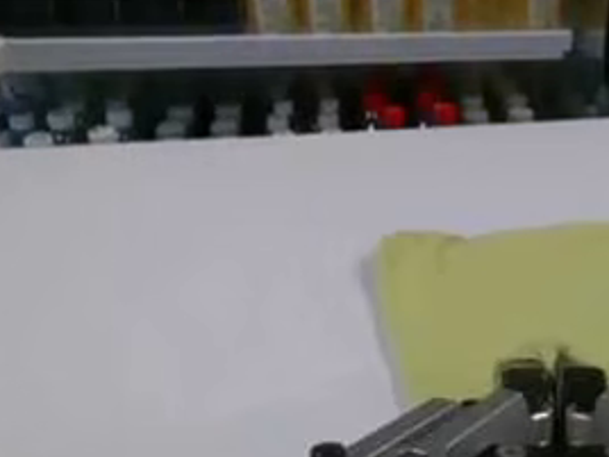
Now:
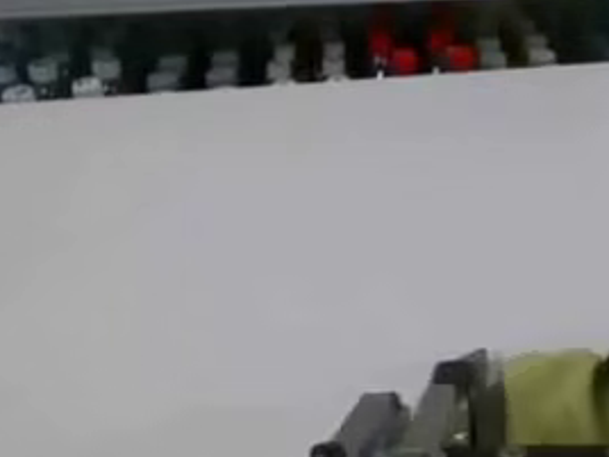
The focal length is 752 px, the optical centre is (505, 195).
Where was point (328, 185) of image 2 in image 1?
[324, 215]
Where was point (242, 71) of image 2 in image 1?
[243, 123]
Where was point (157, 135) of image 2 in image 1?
[185, 174]
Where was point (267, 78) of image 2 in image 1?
[266, 129]
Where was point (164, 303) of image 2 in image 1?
[196, 300]
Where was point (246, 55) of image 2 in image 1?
[248, 108]
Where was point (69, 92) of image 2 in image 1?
[85, 138]
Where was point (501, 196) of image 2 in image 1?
[463, 226]
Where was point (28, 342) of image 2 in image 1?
[92, 325]
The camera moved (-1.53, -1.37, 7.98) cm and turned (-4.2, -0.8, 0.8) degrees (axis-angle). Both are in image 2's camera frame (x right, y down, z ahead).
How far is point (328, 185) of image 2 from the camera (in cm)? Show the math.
Match in image 1: (324, 215)
Lens distortion: small
Without the rotation = (324, 215) rotated by (4.2, 0.8, -0.8) degrees = (335, 162)
Disparity in y = 162 - 185 = -23 px
Pixels from centre = 162 - 195 = -33 px
Depth = (focal length * move down - pixels from centre * move ahead) / disparity = (752 * (-1.37) - (-33) * 7.98) / (-23) = (-1030.24 - (-263.34)) / (-23) = -766.9 / (-23) = 33.3 cm
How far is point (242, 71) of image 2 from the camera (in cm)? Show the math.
Match in image 1: (243, 123)
Lens distortion: small
Without the rotation = (243, 123) rotated by (4.2, 0.8, -0.8) degrees = (251, 71)
Disparity in x = 251 - 242 = 9 px, too small to triangulate
Depth by eye ≈ 101.3 cm
